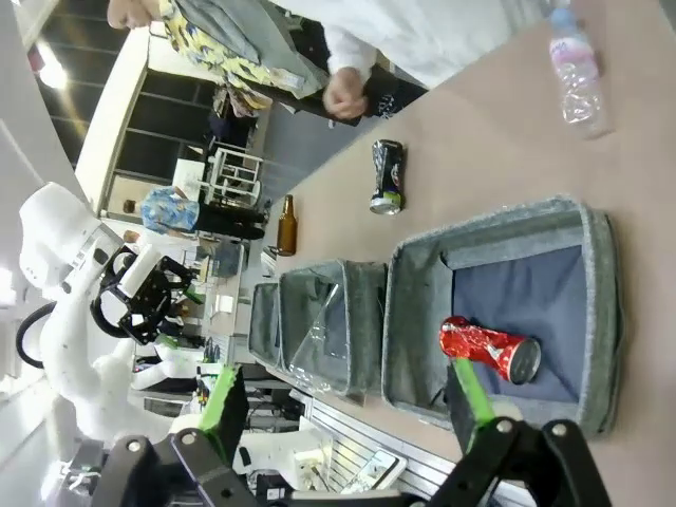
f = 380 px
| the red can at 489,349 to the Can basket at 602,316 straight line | 14.5 cm. |
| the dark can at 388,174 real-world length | 13.2 cm. |
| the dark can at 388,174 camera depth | 64.7 cm. |
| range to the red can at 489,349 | 38.5 cm. |
